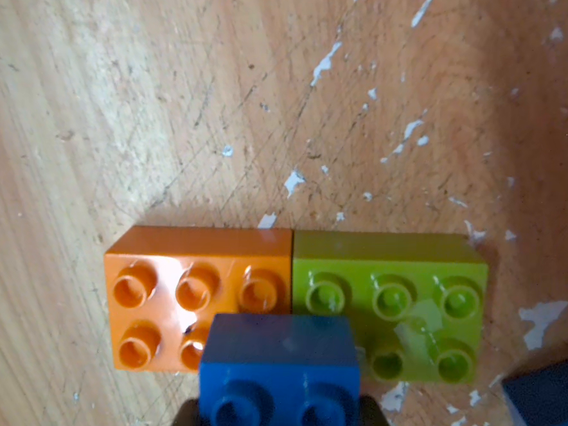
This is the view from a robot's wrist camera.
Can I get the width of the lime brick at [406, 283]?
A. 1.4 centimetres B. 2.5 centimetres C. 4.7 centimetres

C.

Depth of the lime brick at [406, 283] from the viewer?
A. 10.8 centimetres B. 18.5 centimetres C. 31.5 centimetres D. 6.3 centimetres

A.

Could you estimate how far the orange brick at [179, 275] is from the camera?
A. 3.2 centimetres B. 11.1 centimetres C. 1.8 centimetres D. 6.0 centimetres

B.

